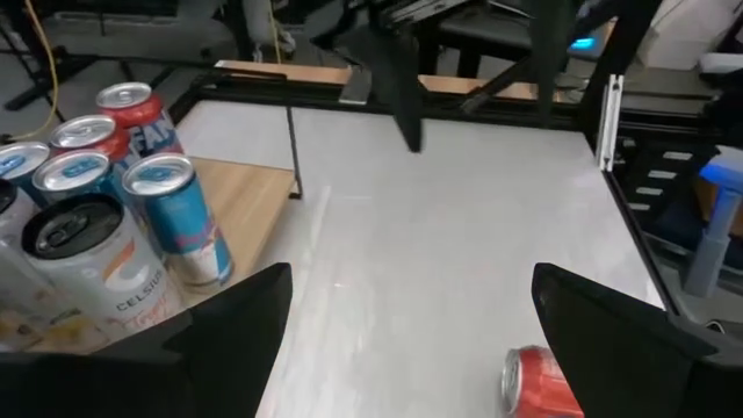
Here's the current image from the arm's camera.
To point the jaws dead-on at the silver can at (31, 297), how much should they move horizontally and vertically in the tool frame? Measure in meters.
Move the gripper 0.247 meters left and 0.087 meters down.
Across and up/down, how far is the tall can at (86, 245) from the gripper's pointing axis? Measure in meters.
The in-plane displacement from the gripper axis to the tall can at (86, 245) amounts to 0.178 meters left and 0.036 meters down.
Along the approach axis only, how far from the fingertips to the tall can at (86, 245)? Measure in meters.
Roughly 0.099 meters.
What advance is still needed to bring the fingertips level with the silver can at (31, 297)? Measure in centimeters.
Roughly 12.4 centimeters ahead of the tips.
